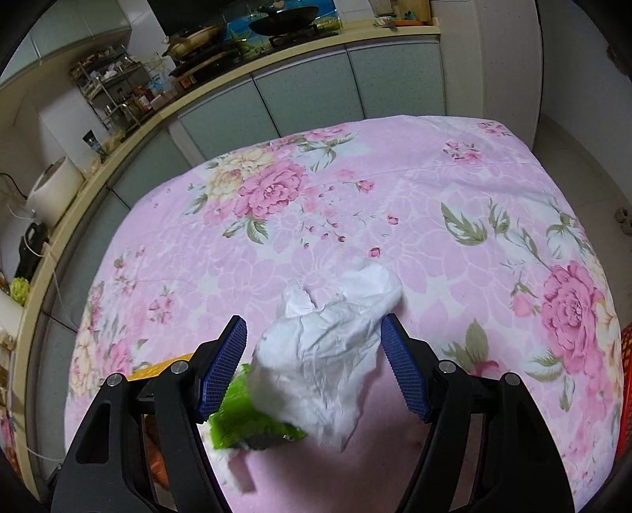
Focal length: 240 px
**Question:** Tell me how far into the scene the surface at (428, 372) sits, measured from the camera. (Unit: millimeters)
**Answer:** approximately 73 millimeters

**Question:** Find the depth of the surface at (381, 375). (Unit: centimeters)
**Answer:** approximately 12.3 centimeters

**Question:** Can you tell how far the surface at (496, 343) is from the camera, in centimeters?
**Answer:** approximately 10.7 centimeters

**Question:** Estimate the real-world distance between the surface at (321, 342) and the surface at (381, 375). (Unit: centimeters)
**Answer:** approximately 4.8 centimeters

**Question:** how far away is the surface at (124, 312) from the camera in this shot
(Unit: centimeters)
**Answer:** approximately 22.0 centimeters

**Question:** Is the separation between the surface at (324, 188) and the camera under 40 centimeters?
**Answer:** yep

